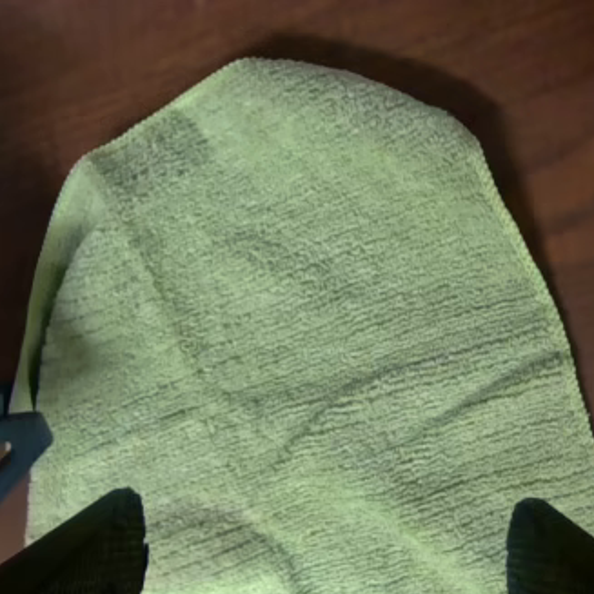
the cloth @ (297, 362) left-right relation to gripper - Left.
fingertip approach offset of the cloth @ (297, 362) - 14.5 cm.
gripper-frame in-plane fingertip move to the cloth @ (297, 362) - Left: 1.3 cm, down: 4.5 cm.
